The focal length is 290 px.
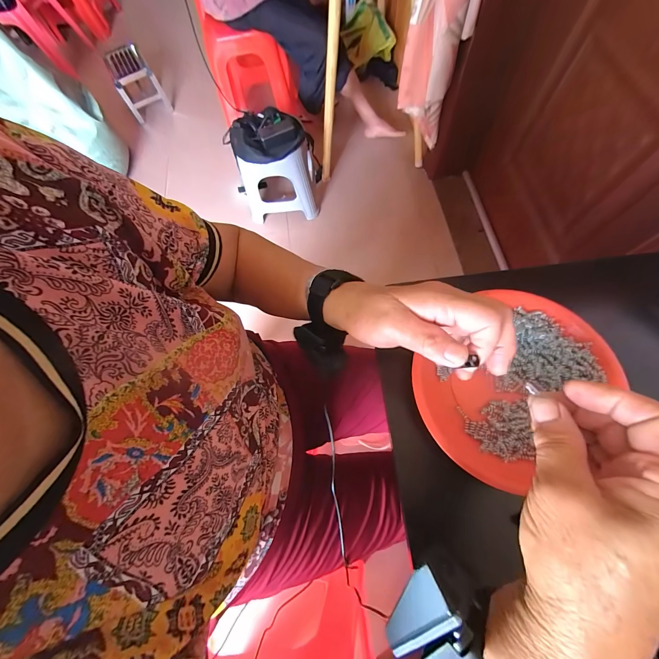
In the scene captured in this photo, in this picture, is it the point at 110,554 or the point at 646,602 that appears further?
the point at 110,554

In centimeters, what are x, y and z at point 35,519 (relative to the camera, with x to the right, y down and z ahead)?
(-14.4, 9.3, 14.1)

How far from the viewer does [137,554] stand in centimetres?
17.5

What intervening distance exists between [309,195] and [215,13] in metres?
0.656

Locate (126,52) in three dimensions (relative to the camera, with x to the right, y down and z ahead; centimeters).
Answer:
(-102.6, -139.4, 144.4)

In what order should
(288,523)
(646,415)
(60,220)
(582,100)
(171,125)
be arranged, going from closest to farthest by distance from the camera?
(646,415) → (60,220) → (288,523) → (582,100) → (171,125)

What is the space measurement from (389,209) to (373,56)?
876 mm

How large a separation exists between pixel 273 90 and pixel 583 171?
1.389m

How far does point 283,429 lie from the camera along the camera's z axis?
378 millimetres

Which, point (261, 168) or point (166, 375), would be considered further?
point (261, 168)

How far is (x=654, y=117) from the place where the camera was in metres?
0.636

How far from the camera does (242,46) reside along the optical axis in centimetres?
108.8

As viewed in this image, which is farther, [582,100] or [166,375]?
[582,100]

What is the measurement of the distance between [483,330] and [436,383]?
0.424 feet

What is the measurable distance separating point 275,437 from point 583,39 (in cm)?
118.7

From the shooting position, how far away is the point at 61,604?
137 mm

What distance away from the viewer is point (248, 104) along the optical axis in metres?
1.538

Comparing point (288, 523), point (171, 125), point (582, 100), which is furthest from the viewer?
point (171, 125)

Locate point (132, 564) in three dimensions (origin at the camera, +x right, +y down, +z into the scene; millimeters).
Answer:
(-117, 140, 171)

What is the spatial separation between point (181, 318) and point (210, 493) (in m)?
0.139

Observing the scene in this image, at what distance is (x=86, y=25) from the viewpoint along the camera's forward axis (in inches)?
69.95

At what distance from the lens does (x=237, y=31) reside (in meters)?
1.028

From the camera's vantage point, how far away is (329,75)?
1104 mm
